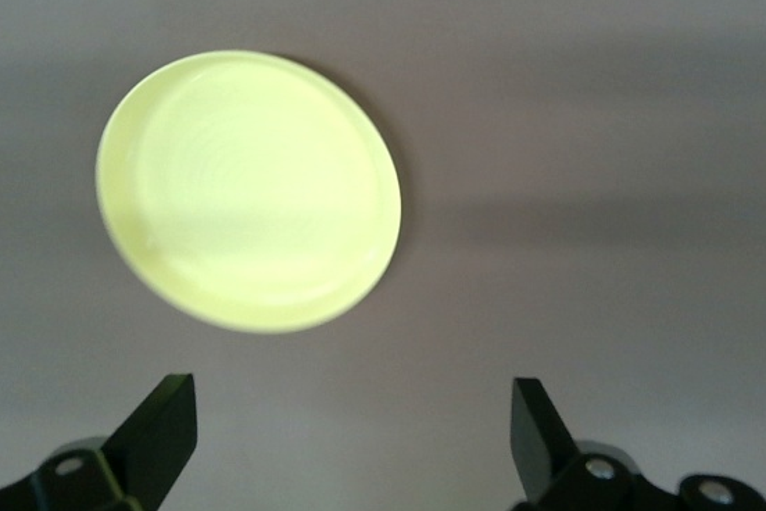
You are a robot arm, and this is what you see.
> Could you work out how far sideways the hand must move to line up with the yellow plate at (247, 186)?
80 millimetres to the left
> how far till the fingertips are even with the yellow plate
181 millimetres
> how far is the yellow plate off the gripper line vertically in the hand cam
44 millimetres up
